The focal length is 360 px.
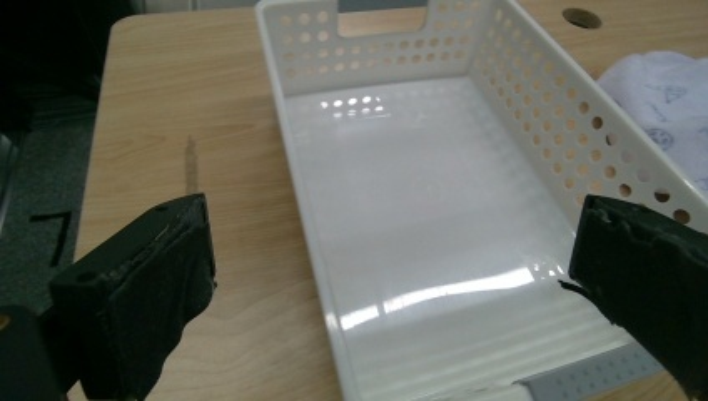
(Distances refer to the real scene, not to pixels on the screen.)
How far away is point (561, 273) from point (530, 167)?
0.306 ft

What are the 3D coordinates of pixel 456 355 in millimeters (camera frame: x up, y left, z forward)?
(-92, -61, 215)

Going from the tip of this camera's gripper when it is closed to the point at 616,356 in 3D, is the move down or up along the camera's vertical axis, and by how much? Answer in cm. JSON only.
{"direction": "down", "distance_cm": 5.5}

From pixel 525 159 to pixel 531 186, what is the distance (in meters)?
0.027

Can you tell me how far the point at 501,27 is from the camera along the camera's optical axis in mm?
310

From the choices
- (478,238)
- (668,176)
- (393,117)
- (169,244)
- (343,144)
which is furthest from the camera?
(393,117)

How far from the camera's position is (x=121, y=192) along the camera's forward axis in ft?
0.858

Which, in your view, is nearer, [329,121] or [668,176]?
[668,176]

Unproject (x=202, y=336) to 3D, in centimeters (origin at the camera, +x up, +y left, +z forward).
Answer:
(-7.9, 8.8, 21.1)

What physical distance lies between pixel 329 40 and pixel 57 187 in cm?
104.3

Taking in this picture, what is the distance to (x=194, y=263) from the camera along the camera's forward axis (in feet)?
0.259

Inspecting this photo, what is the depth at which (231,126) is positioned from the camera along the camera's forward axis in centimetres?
30.7

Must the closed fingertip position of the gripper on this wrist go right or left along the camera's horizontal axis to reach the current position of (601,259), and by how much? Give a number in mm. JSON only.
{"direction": "right", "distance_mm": 46}

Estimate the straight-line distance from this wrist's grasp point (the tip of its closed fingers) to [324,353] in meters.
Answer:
0.129

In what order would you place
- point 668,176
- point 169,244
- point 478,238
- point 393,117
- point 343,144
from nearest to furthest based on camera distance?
point 169,244
point 668,176
point 478,238
point 343,144
point 393,117

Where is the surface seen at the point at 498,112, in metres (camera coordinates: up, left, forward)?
(0.081, -0.132, 0.331)

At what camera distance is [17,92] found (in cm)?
108.1

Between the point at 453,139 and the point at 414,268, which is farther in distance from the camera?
the point at 453,139

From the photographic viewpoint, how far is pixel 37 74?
1028mm

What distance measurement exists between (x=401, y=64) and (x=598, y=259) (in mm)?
297

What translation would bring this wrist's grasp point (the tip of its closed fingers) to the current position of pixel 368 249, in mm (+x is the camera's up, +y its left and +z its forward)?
(-26, 0, 136)

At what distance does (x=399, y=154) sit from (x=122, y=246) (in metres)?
0.254

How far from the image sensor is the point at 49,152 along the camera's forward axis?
3.423 feet

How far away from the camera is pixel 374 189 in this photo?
10.95 inches

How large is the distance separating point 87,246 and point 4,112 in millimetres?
1169

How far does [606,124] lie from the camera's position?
0.765 ft

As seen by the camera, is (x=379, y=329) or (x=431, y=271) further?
(x=431, y=271)
